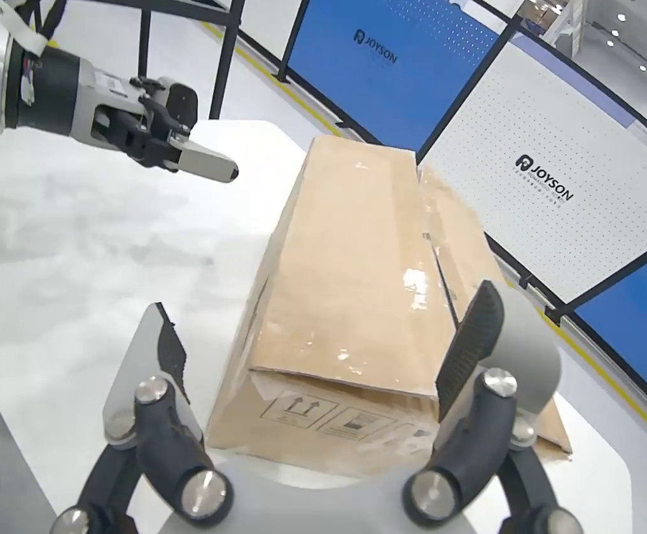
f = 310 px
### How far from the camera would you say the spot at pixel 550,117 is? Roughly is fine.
1.77m or so.

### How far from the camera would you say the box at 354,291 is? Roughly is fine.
0.21m or so.

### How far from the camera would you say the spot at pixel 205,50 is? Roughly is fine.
2.34m or so.

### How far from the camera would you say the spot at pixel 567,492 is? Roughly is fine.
0.38m or so.

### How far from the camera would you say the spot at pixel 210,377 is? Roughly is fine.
0.29m or so.

